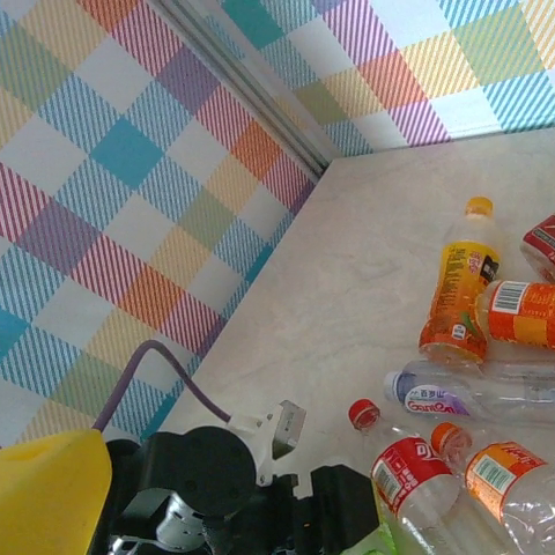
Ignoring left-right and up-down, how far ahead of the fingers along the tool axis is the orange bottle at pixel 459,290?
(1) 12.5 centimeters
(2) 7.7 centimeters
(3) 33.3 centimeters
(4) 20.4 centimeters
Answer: 3
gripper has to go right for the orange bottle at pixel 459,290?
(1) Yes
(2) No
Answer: 1
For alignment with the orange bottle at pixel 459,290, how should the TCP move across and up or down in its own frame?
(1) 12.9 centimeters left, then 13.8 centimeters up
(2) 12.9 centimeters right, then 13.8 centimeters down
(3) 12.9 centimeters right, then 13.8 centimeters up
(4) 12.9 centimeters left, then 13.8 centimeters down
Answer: 2
